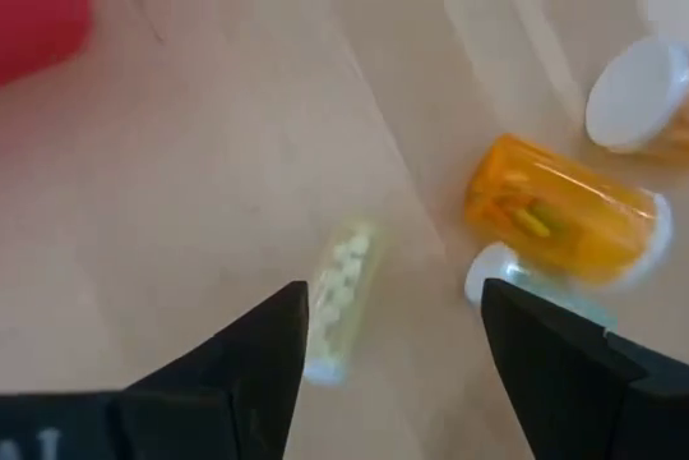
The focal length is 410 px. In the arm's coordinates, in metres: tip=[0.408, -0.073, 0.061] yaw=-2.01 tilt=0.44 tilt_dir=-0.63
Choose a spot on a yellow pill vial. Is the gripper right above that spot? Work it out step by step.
Yellow pill vial: pixel (334, 297)
Going straight down, the gripper lands at: (372, 284)
Error right in the image ≈ -0.016 m
Error up in the image ≈ -0.005 m
Image right, in the arm's axes = (cos(yaw), sin(yaw)) = (cos(-2.01), sin(-2.01)) = (-0.425, -0.905)
Image up, in the arm's axes = (-sin(yaw), cos(yaw)) = (0.905, -0.425)
Move = error right × image right + error up × image up = -0.016 × (-0.425, -0.905) + (-0.005) × (0.905, -0.425) = (0.002, 0.017) m
Target = tip + move = (0.408, -0.073) + (0.002, 0.017) = (0.410, -0.056) m
Distance to move = √(0.002² + 0.017²) = 0.017 m
Lined up (within 0.02 m)? 0.017 < 0.02, so yes
